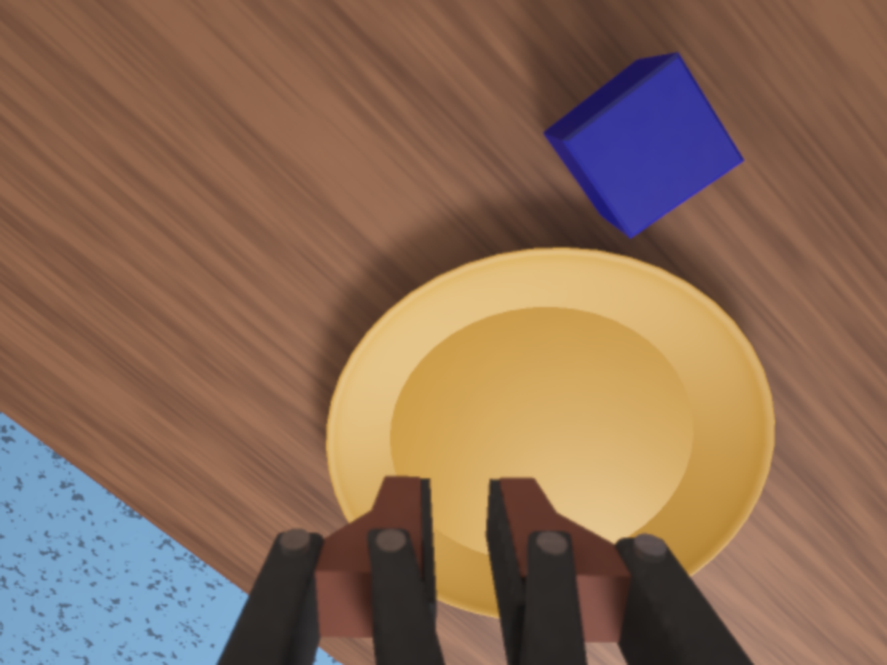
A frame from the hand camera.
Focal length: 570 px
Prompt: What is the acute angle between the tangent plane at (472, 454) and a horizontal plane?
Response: 0°

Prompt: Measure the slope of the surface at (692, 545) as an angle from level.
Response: 23°

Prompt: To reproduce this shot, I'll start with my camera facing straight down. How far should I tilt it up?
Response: 23°

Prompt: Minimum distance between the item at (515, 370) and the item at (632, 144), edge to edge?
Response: 0.4 inches

